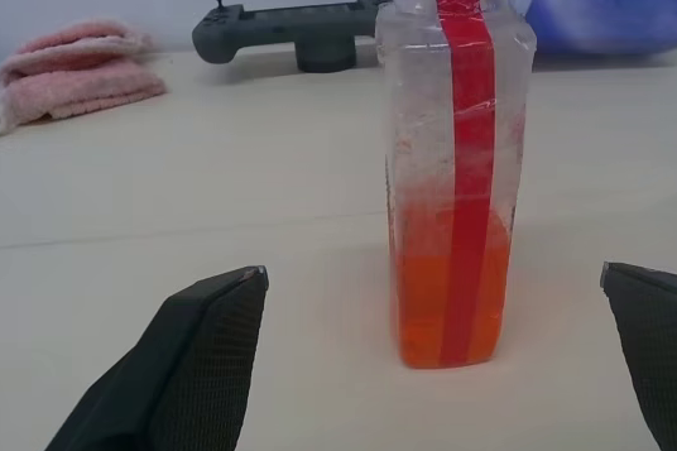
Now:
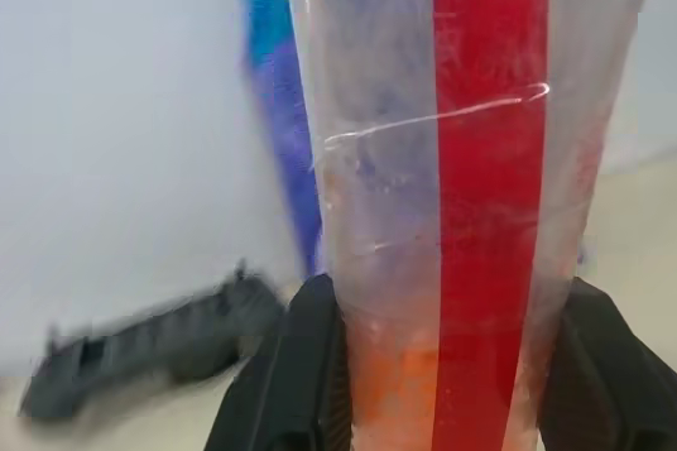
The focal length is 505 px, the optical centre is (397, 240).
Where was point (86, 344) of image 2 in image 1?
[242, 10]
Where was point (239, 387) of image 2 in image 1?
on the gripper
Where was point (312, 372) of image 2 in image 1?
on the gripper
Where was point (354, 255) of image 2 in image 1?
moved
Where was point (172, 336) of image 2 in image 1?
[312, 16]
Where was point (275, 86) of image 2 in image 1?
out of view
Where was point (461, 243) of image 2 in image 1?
moved
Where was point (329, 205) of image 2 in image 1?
moved
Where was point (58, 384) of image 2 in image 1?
[221, 24]
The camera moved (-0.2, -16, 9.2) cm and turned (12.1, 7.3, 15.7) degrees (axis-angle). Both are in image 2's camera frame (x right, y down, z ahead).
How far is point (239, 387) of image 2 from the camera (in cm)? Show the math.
Match in image 1: it moves with the camera, so can't triangulate
Depth by eye ≈ 6.3 cm
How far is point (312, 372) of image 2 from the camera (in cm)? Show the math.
Match in image 1: it moves with the camera, so can't triangulate
Depth by eye ≈ 6.3 cm
